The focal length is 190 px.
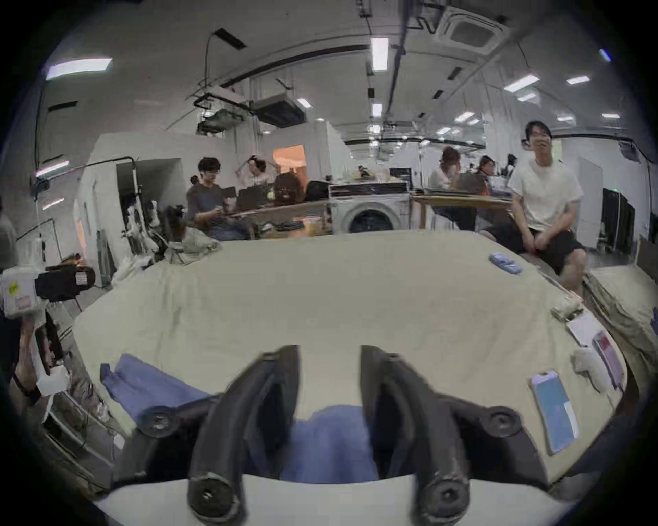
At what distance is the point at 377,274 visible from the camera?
22.81 inches

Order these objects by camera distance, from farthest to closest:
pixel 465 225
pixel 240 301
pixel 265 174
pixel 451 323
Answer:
pixel 265 174 → pixel 465 225 → pixel 240 301 → pixel 451 323

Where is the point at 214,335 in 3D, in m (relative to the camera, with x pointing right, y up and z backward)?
(-0.256, -0.162, -0.367)

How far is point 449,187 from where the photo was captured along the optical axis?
158.5 centimetres

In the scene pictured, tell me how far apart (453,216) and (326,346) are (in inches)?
90.38

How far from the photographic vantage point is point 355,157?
6.800 meters

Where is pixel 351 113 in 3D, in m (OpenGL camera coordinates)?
(0.818, 5.362, -5.635)

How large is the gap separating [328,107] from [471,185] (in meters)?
6.473

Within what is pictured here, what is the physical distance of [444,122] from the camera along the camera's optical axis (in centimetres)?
534.9

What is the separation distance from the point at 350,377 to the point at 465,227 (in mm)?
2308

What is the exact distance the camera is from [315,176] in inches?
232.57

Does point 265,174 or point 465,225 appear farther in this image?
point 265,174

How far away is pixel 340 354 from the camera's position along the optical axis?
1.021ft

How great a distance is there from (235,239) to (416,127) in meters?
7.876

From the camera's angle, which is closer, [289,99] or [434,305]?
[434,305]

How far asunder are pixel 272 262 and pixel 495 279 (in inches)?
31.52

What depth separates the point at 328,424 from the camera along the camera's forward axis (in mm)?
194

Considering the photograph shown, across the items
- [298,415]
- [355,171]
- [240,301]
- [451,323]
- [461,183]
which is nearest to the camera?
[298,415]

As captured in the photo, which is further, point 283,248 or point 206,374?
point 283,248

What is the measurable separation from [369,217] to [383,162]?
6.662m

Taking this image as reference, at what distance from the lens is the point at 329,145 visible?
555.3cm

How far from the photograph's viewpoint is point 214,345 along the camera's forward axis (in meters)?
0.341

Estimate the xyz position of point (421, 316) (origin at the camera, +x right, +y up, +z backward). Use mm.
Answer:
(195, -112, -372)
